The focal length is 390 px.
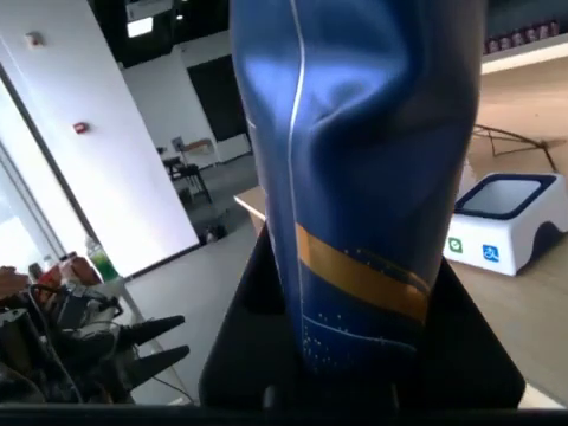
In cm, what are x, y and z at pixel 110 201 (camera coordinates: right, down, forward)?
(-152.4, -9.8, 349.5)

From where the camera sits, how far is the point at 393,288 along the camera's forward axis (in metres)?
0.059

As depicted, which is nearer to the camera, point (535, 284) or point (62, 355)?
point (535, 284)

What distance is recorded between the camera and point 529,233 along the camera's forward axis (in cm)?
36.8

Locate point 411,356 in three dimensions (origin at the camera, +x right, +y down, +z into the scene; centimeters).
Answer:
(2.2, 2.5, 6.6)

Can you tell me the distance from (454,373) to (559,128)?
76.2 cm

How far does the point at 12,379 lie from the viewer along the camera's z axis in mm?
481

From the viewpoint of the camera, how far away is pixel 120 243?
11.666 ft

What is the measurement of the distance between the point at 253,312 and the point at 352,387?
25 millimetres

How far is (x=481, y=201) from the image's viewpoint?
41.7cm

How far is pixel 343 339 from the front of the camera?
0.063 metres

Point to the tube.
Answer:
(360, 176)

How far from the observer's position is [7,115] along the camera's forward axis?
3257 millimetres

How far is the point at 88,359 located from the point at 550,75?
837 mm

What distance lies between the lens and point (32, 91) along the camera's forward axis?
324.1cm

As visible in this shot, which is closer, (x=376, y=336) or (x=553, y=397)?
(x=376, y=336)

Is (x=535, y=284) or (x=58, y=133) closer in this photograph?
(x=535, y=284)

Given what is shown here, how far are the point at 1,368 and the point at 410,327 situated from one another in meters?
0.573
